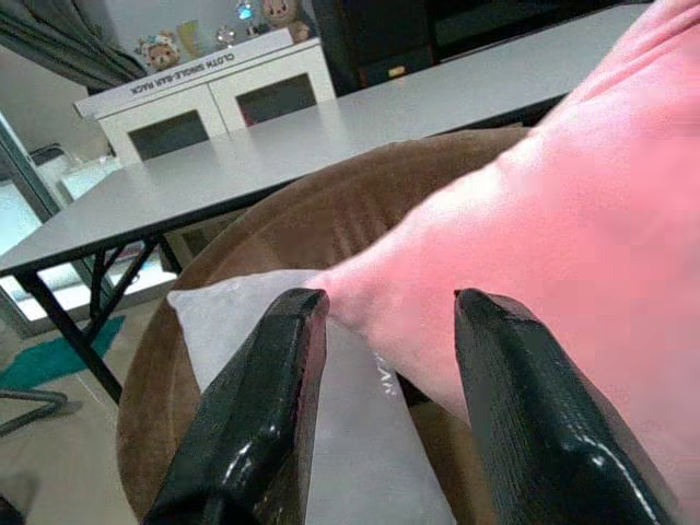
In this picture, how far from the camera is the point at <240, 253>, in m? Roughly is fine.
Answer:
roughly 0.64m
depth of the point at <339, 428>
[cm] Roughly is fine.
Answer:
roughly 44cm
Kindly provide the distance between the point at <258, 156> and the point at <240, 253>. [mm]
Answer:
roughly 388mm
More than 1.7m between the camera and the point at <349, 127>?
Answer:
no
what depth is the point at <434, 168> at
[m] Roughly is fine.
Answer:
roughly 0.66m
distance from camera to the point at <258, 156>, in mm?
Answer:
roughly 959mm
